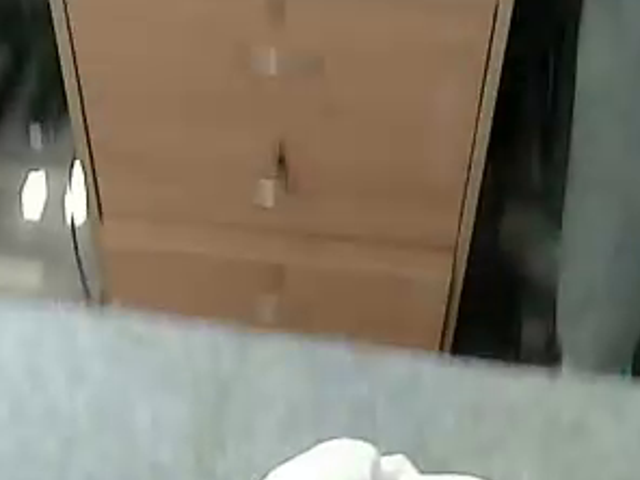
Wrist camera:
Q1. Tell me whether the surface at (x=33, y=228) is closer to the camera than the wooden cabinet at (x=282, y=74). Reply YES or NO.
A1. NO

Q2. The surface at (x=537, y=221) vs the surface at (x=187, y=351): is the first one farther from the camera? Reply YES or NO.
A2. YES

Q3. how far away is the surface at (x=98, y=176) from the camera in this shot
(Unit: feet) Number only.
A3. 4.4

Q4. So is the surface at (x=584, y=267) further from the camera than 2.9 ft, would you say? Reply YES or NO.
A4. YES

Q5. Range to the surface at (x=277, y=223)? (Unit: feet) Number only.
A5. 4.4

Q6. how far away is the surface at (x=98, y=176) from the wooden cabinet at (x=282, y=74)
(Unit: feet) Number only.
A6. 1.0

